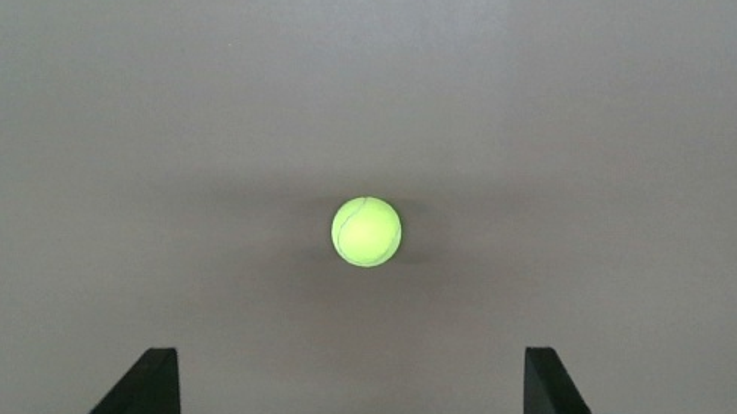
Measured along the approach axis, the fingertips are short of the yellow-green tennis ball by 0.368 m.
